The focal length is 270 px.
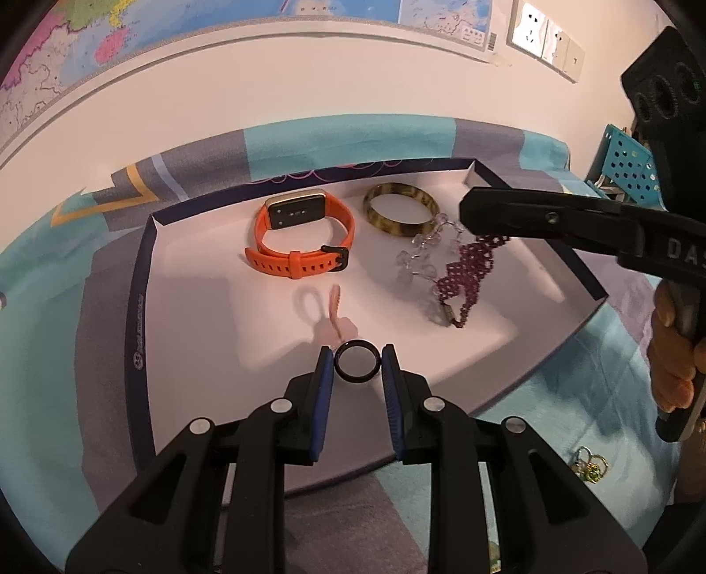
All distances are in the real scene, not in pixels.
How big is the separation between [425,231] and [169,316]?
184 millimetres

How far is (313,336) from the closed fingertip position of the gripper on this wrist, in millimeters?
26

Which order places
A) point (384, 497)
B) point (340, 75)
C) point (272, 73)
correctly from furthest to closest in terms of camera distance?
point (340, 75) > point (272, 73) > point (384, 497)

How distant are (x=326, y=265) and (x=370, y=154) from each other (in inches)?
6.94

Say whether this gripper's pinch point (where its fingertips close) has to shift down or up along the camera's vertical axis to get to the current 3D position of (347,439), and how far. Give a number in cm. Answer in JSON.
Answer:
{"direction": "down", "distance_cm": 3.7}

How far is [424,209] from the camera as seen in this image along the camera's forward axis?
0.714 ft

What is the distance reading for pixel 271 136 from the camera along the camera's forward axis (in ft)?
0.728

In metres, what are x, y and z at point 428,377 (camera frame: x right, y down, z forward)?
(0.038, 0.048, 0.133)

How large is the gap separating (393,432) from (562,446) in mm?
125

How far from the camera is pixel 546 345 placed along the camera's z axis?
147 mm

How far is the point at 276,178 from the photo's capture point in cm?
18.2

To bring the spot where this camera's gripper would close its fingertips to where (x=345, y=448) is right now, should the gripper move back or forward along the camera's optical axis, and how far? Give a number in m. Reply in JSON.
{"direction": "back", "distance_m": 0.023}

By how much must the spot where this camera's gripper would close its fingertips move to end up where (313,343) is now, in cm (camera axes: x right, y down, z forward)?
(-2.1, -0.4, 0.8)

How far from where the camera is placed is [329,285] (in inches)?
6.40

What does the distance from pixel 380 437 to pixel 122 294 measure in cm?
19.3

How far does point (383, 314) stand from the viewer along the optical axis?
0.154 m

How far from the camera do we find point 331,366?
108 mm

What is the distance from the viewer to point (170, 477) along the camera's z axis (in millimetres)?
44

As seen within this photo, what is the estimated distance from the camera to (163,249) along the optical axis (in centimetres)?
16.3

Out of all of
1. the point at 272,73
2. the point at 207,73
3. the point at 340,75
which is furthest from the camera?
the point at 340,75

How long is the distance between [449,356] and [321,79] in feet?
0.872

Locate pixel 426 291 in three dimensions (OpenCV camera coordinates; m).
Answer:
(0.044, 0.004, 0.166)

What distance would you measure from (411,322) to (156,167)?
0.838 feet

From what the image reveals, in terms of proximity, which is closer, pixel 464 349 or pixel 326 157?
pixel 464 349

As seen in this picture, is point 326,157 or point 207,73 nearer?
point 207,73

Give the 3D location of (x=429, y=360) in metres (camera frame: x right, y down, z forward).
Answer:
(0.040, 0.041, 0.139)

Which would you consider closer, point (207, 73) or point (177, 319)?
point (177, 319)
